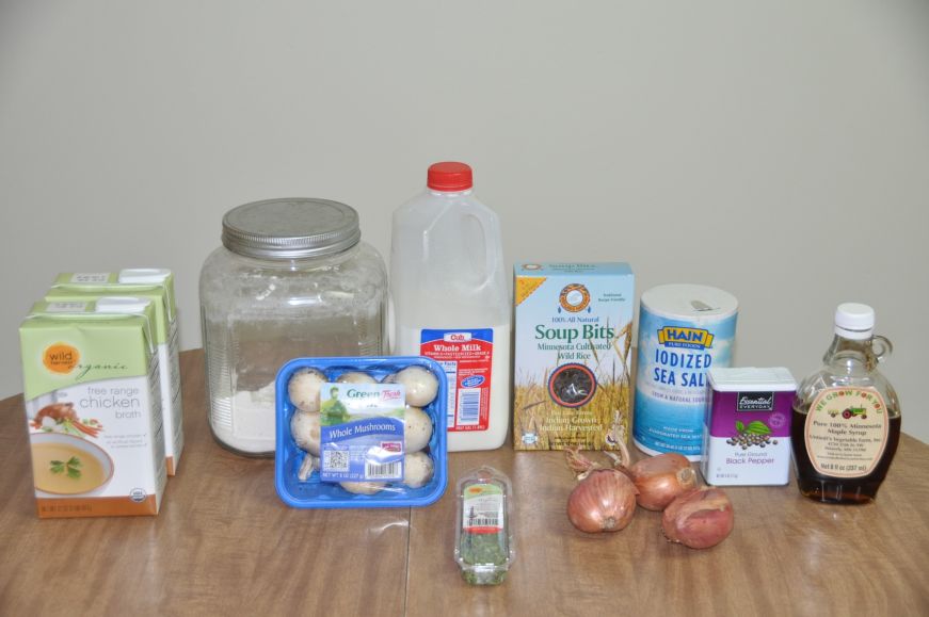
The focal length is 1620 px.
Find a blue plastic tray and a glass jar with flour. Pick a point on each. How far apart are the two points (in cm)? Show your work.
Blue plastic tray: pixel (334, 490), depth ≈ 133.1 cm
Glass jar with flour: pixel (283, 306), depth ≈ 137.7 cm
Difference across the image ≈ 15.9 cm
Depth difference = 137.7 - 133.1 = 4.6 cm
Distance = √(difference across the image² + depth difference²) = √(15.9² + 4.6²) = 16.6 cm
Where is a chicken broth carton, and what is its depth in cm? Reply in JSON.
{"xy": [94, 408], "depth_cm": 126.8}
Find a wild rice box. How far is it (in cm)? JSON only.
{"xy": [573, 355], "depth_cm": 138.4}
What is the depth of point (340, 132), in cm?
168.1
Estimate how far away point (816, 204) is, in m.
1.75
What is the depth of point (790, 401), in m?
1.32
